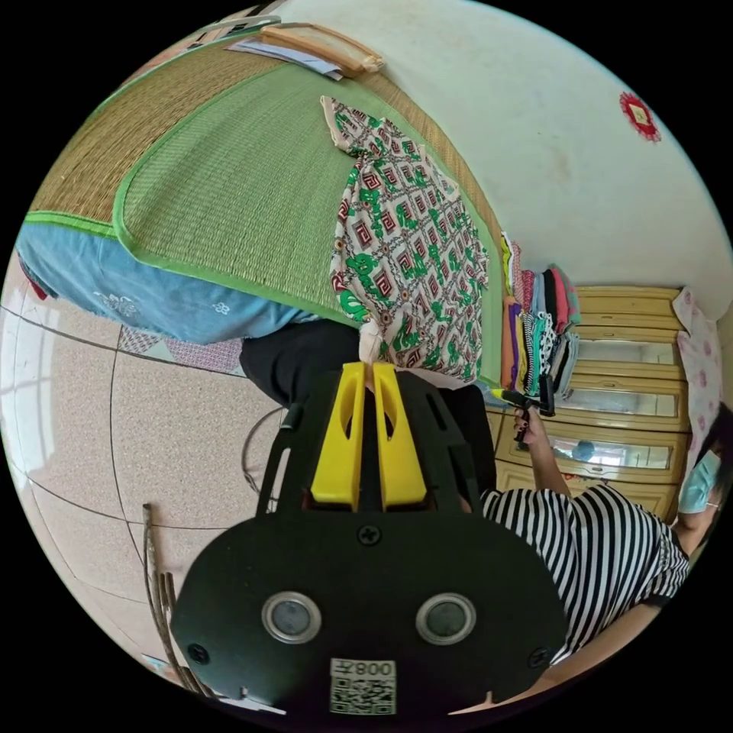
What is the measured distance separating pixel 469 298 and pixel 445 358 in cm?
25.5

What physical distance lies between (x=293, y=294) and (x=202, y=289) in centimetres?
10.7

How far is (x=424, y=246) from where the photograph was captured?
0.42 metres

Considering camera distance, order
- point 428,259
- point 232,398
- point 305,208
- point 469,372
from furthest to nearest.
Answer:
1. point 232,398
2. point 469,372
3. point 428,259
4. point 305,208

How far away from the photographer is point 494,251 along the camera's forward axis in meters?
0.83

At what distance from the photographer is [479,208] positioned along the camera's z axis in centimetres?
72.5

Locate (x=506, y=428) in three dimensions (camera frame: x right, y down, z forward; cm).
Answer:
(111.5, 44.6, 151.1)

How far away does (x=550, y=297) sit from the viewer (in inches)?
41.37

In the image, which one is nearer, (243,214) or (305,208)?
(243,214)

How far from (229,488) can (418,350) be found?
0.89 meters

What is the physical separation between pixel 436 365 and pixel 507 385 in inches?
25.48

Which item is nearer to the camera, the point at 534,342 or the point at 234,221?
the point at 234,221

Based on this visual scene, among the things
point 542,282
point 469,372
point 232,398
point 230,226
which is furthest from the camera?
point 542,282

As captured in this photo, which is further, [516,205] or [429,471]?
[516,205]

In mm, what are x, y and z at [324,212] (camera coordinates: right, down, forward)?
(-60, -221, 245)

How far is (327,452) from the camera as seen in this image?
0.07 meters

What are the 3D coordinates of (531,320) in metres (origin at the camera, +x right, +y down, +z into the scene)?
(0.741, -0.243, 0.806)

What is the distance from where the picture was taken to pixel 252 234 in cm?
18.5

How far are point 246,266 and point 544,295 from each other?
1598mm

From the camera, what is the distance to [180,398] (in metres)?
0.58

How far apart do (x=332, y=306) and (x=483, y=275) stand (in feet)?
2.14

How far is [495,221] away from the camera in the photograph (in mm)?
906

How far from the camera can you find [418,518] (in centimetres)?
5.0
